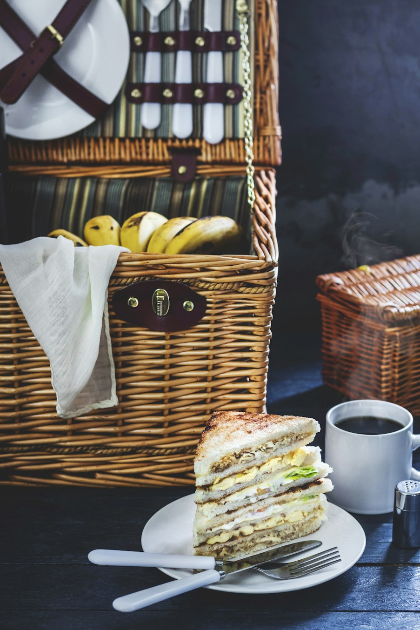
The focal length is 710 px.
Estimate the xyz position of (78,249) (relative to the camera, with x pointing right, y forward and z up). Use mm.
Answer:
(-187, 1015, 94)

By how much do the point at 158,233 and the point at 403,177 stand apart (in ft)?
2.56

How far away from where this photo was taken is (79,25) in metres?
1.47

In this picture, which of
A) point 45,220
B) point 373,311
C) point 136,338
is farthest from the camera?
point 45,220

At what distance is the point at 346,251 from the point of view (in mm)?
1779

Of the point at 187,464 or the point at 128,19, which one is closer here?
the point at 187,464

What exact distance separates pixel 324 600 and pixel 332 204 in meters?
1.11

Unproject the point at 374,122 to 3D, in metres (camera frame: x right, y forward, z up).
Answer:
(0.40, 1.71, 0.46)

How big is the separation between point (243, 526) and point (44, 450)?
0.39 metres

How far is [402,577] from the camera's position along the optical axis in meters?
0.89

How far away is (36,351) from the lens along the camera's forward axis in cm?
108

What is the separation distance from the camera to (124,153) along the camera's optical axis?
1.53m

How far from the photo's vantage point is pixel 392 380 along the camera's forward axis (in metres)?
1.28

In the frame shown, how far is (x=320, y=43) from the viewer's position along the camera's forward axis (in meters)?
1.66

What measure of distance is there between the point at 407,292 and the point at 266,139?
0.44 meters

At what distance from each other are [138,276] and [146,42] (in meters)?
0.69

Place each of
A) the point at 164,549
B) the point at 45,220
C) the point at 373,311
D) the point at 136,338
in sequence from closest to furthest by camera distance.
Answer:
the point at 164,549 < the point at 136,338 < the point at 373,311 < the point at 45,220

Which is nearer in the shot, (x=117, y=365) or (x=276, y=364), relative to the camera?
(x=117, y=365)

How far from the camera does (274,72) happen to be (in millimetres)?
1477

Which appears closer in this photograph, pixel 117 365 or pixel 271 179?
pixel 117 365

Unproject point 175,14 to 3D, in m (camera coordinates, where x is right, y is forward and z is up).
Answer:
(-0.07, 1.48, 0.63)

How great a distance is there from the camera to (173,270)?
3.34ft

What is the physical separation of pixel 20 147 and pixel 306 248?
728mm
